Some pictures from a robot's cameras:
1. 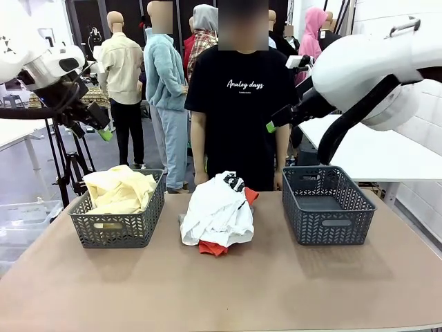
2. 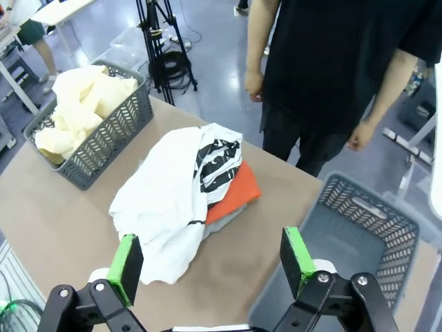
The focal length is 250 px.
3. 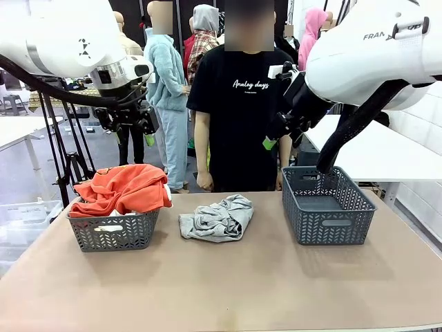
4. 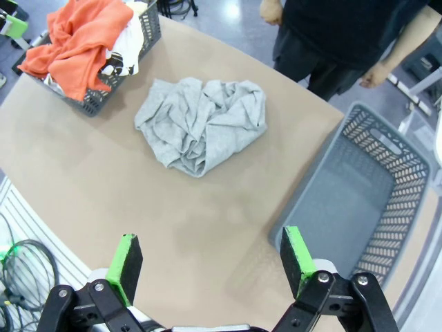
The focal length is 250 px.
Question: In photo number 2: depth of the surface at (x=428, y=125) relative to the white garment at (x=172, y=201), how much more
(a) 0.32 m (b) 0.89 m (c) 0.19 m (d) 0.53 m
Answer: (b)

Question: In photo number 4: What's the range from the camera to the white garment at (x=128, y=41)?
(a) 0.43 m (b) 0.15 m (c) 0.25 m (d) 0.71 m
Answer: (a)

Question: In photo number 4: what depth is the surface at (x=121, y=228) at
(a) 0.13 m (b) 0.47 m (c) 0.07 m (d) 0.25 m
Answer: (b)

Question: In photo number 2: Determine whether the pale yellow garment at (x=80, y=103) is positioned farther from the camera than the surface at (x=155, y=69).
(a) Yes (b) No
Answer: (b)

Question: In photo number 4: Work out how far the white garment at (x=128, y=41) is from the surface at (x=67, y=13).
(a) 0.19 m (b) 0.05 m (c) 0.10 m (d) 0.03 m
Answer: (a)

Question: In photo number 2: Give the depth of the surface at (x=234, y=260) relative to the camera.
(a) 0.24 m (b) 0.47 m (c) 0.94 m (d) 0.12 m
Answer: (b)

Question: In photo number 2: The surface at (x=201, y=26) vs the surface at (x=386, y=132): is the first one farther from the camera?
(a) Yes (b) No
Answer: (a)

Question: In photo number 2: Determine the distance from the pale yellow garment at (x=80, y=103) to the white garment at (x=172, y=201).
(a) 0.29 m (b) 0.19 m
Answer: (a)

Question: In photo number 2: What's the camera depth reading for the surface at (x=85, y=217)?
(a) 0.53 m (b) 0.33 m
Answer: (a)

